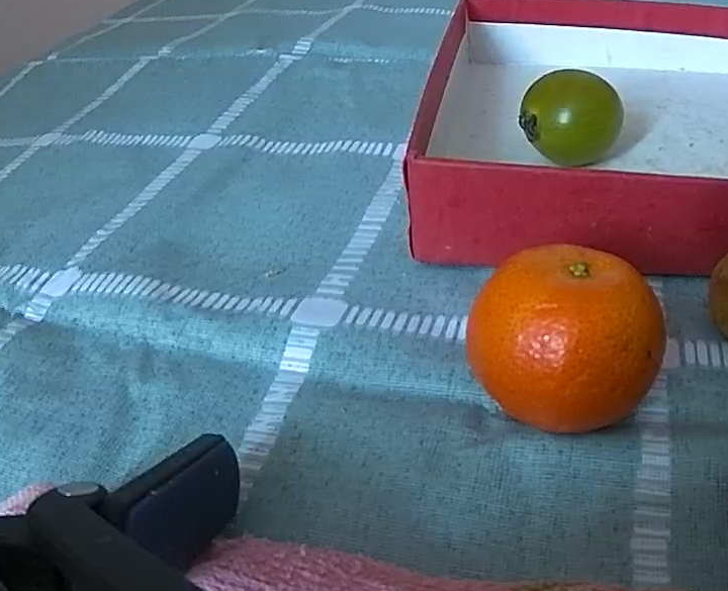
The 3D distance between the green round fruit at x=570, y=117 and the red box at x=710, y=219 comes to 0.072 m.
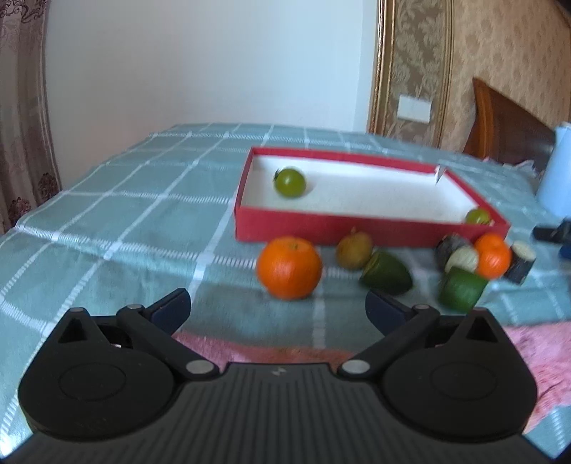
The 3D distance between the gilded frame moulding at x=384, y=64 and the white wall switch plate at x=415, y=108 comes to 0.233 m.
